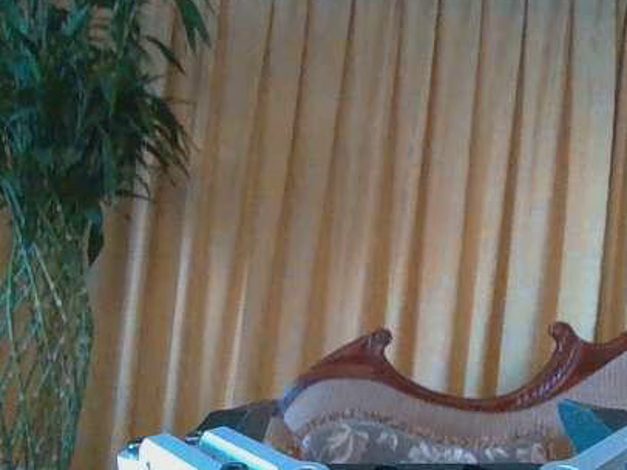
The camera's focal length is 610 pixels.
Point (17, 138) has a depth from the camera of 181.2 cm.
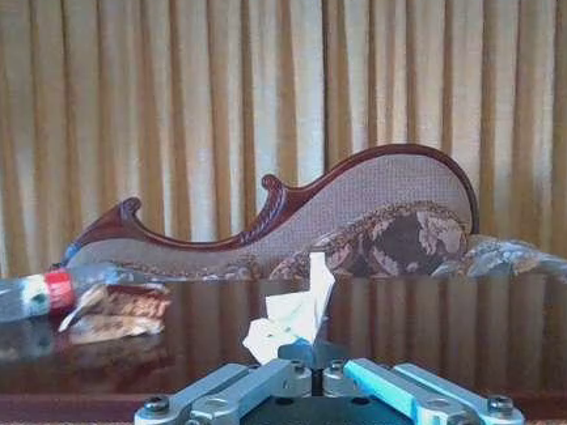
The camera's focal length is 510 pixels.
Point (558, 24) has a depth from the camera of 249.9 cm.
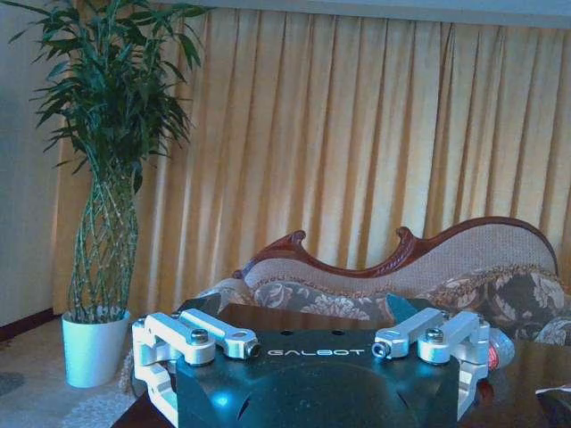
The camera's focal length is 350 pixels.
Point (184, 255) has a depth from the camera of 250.1 cm.
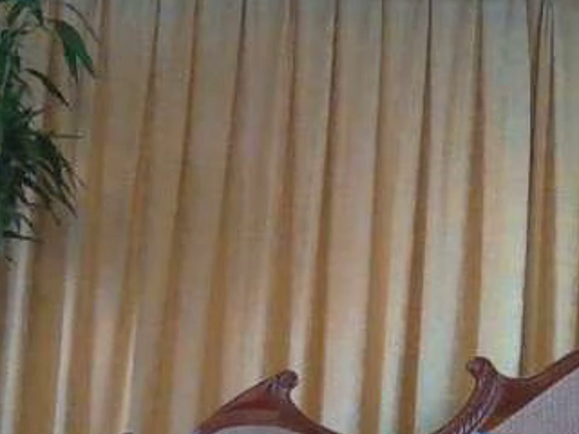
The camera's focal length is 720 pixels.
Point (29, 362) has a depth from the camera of 258.5 cm.
